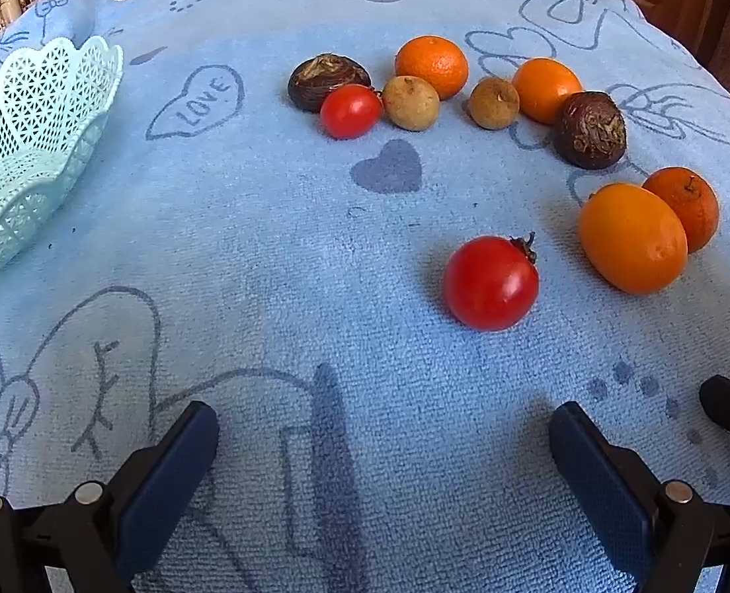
The z-distance from the camera to the surface at (364, 469) is 4 inches.
The image puts the surface at (688, 455) at a depth of 4 inches.
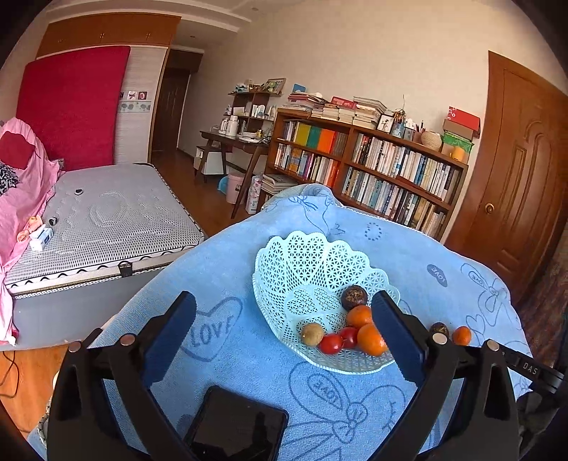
The z-distance from the camera to the surface at (296, 352) is 7 inches.
The image puts the surface at (266, 292) at a depth of 10 inches.
